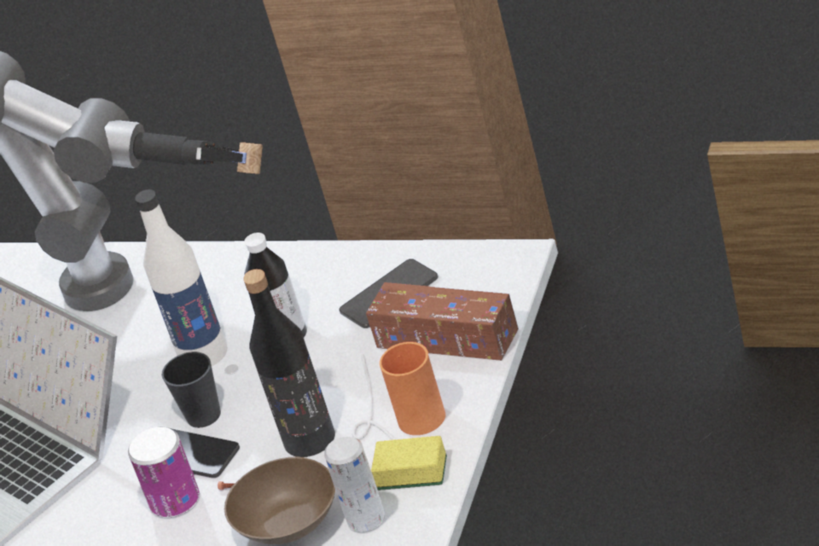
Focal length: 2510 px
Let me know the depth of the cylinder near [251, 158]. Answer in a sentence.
The cylinder near [251, 158] appears at a camera distance of 3.66 metres.
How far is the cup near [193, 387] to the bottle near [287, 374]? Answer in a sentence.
From the cup near [193, 387] to the bottle near [287, 374] it is 0.20 metres.
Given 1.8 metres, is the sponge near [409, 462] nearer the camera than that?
No.
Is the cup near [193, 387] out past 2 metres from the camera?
Yes.
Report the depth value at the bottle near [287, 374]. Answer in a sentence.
From where the picture was taken, the bottle near [287, 374] is about 3.44 metres away.
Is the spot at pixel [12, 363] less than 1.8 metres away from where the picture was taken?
No.
